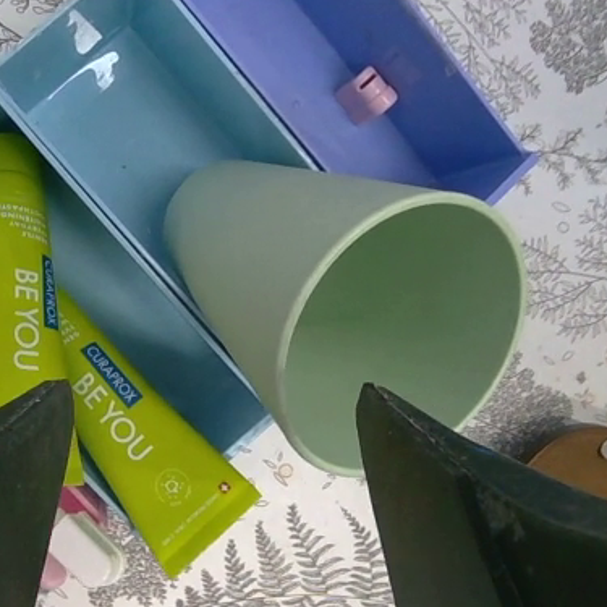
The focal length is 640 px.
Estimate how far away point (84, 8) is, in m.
0.239
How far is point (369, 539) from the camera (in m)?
0.347
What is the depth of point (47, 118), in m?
0.294
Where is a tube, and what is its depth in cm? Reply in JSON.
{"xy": [180, 492], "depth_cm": 24.0}
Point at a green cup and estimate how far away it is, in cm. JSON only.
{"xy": [335, 284], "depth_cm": 24.2}
